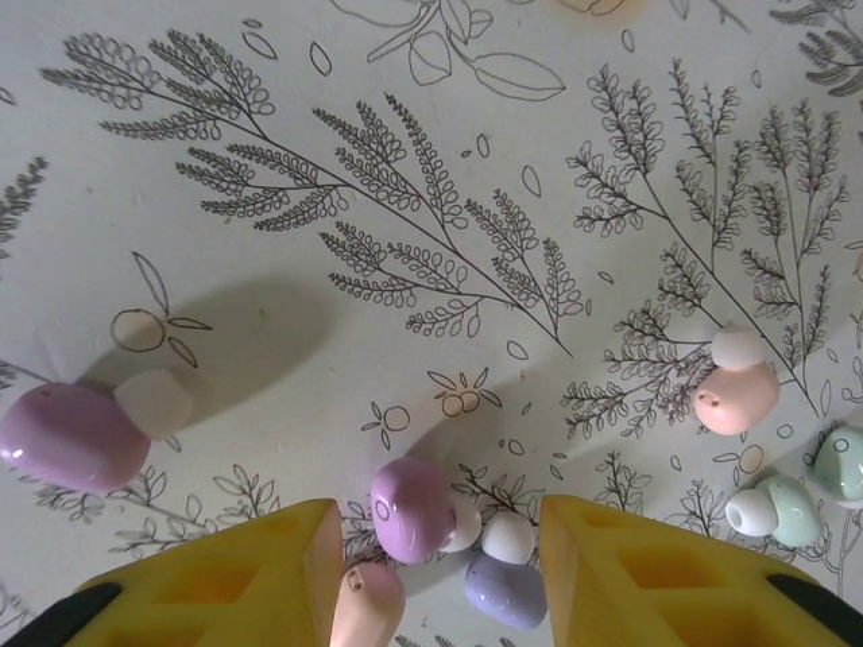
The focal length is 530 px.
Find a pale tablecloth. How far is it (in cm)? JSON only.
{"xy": [405, 148], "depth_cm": 10.1}
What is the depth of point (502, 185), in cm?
10.9
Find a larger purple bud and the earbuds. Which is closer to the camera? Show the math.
Larger purple bud: pixel (68, 437), depth ≈ 8.0 cm
Earbuds: pixel (411, 508), depth ≈ 10.3 cm
Depths: 8.0 < 10.3
Closer to the camera: larger purple bud
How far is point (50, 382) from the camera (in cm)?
9.0
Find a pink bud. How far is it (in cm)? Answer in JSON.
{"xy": [366, 601], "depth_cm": 10.7}
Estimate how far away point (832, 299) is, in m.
0.149
